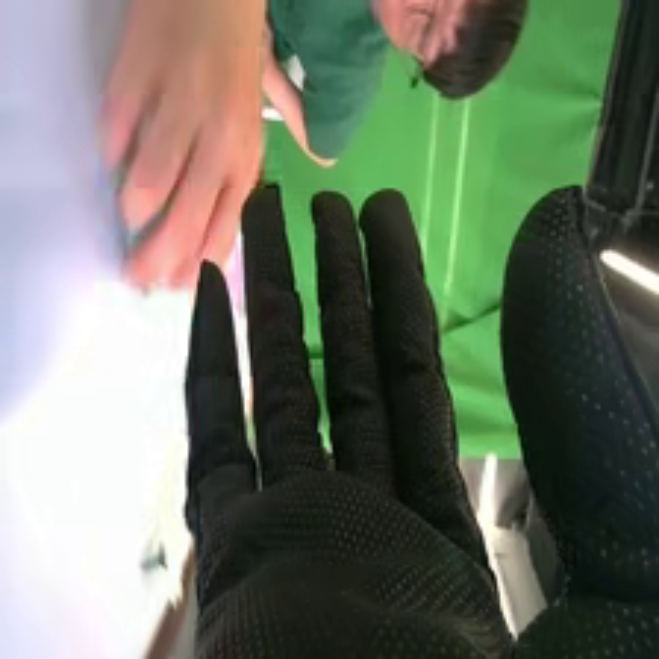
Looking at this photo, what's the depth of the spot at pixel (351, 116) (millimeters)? 891 mm.
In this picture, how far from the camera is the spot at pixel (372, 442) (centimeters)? 10 cm.
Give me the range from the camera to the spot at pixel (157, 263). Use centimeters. 21 cm.
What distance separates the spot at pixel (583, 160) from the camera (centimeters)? 128 cm.
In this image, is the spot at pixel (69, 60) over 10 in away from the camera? No.
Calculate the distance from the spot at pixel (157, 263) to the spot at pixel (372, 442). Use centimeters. 17 cm.
